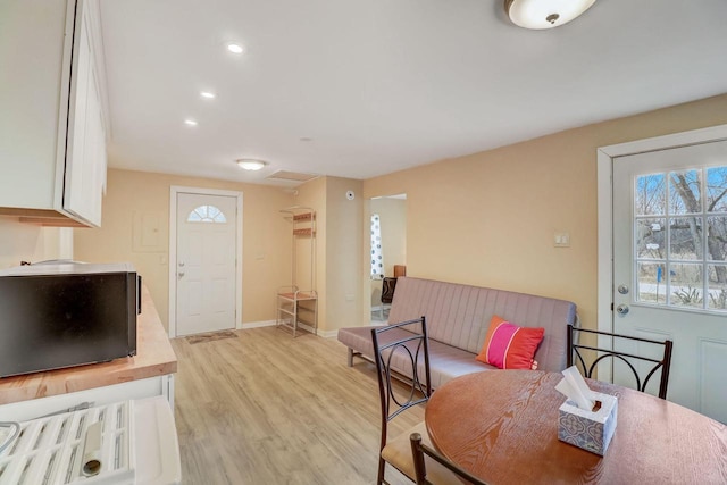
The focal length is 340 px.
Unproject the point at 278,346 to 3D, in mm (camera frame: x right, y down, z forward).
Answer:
(-1119, 1382, 4453)

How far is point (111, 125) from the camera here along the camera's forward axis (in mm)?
2773

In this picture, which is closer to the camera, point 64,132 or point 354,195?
point 64,132

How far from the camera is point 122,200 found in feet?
14.7

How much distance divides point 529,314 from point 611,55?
189cm

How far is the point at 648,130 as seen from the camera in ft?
7.91

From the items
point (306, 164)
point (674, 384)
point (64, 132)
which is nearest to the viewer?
point (64, 132)

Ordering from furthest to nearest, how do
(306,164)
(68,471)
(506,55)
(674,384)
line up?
(306,164), (674,384), (506,55), (68,471)

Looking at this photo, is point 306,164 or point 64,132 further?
point 306,164

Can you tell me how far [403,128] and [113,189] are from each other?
3.97 m

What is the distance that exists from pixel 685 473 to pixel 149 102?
10.5ft

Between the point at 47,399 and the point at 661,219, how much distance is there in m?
3.46

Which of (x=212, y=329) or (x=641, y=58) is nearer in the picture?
(x=641, y=58)

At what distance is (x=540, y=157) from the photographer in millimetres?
2988

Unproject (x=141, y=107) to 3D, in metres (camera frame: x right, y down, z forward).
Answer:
(-1.58, -0.96, 2.40)

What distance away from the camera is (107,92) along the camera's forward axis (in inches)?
84.4

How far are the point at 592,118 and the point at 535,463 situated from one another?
99.8 inches

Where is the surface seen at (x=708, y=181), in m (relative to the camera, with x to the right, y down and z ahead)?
(2.24, -0.40, 2.19)

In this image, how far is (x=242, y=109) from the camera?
8.04ft

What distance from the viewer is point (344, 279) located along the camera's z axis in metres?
5.02

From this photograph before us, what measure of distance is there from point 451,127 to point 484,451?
238 centimetres

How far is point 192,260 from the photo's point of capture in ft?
16.3

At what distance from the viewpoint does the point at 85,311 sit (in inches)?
48.9
